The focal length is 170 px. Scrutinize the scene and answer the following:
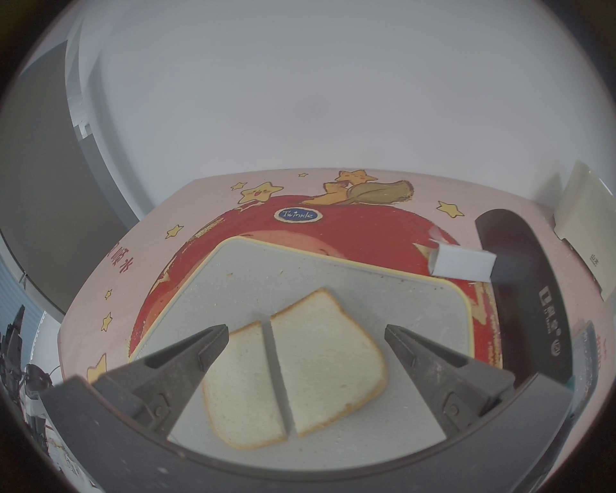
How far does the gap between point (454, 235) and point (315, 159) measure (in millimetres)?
287

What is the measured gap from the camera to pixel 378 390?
7.5 cm

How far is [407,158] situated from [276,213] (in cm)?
26.8

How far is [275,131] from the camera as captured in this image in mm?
304

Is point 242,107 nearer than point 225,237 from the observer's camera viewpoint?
No

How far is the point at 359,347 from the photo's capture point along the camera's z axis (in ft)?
0.316

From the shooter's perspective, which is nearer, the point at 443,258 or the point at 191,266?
the point at 443,258

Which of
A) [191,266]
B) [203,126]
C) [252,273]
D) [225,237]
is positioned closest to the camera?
[252,273]

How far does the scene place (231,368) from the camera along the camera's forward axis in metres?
0.094

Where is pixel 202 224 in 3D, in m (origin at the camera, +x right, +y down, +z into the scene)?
(-0.169, -0.035, 0.241)

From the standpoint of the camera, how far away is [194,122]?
31.9cm

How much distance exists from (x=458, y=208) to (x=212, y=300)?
12.93 inches

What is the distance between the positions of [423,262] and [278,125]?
351 millimetres

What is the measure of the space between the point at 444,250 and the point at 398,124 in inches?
10.02

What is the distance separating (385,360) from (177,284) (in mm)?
213

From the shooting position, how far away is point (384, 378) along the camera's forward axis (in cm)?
7.9

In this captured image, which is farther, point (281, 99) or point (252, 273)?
point (281, 99)

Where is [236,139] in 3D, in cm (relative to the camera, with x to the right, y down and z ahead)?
(-16.8, -25.4, 33.6)

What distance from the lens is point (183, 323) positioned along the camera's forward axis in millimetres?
121

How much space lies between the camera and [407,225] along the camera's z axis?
175 mm

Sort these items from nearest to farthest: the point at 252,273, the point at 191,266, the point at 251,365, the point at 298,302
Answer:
1. the point at 251,365
2. the point at 298,302
3. the point at 252,273
4. the point at 191,266

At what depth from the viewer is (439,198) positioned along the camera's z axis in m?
0.208

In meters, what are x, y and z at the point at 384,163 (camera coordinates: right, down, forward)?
(0.152, -0.162, 0.289)
